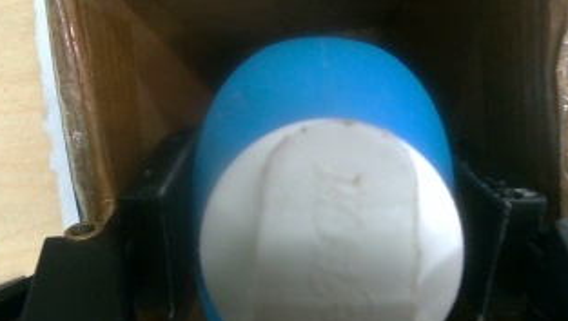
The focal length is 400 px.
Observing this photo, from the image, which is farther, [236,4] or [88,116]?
[236,4]

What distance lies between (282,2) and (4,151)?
246 mm

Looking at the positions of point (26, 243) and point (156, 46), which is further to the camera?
point (26, 243)

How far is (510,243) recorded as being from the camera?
0.230ft

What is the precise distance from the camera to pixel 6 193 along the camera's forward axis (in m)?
0.278

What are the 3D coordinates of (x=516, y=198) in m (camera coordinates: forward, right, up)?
(0.068, 0.039, -0.006)

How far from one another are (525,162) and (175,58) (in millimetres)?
109

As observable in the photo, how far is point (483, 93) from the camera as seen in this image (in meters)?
0.103

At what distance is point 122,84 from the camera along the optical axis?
0.320 feet

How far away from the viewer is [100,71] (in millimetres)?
88

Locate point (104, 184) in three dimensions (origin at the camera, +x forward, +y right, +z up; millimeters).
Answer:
(74, -34, -4)

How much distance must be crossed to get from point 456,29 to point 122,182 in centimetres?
10.0

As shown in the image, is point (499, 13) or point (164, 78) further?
point (164, 78)

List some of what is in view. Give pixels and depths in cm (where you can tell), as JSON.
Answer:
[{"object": "blue rounded container", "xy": [323, 97]}, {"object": "brown box walls", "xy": [113, 80], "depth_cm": 9.3}]

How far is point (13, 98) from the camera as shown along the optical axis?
270 millimetres

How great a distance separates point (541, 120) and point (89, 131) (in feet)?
0.306

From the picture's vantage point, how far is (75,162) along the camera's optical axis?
0.258ft

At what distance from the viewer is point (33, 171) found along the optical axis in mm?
273
